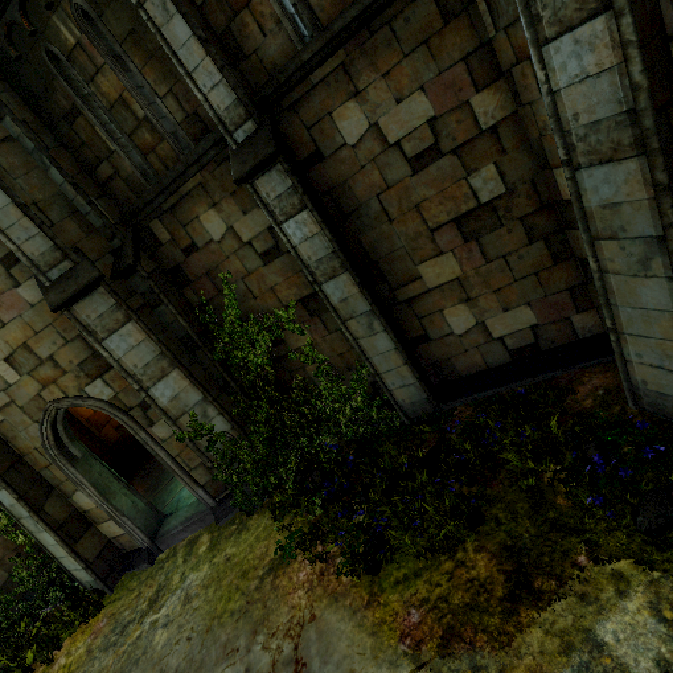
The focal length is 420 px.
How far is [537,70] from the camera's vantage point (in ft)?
13.2

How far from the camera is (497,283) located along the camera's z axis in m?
6.58

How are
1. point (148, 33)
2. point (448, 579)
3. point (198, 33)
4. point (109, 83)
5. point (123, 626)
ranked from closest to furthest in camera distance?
point (448, 579), point (198, 33), point (148, 33), point (109, 83), point (123, 626)

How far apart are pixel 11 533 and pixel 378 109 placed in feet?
38.8

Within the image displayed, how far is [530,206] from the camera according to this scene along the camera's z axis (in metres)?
5.91

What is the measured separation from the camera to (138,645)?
24.6ft

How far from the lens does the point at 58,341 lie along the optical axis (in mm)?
7952

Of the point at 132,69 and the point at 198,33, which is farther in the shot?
the point at 132,69

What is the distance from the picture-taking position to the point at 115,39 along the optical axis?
6.38 m

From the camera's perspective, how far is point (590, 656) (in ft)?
12.4

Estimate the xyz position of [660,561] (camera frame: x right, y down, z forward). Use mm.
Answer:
(3080, 2134, 4026)

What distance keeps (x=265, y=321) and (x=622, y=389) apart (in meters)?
5.94

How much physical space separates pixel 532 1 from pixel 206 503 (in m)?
9.67

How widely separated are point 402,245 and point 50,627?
10593 mm

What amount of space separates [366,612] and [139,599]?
230 inches

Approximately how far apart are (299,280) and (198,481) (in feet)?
16.1

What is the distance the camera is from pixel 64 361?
316 inches

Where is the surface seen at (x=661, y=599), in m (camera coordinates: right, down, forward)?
(2.93, 2.36, 3.81)

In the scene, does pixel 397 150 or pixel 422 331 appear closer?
pixel 397 150

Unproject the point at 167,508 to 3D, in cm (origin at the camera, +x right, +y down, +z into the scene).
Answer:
(-441, 449, 1105)

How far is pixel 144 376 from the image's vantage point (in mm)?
7877

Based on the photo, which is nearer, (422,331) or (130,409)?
(422,331)

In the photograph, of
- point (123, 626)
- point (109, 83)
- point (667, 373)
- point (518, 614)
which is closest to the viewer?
point (518, 614)
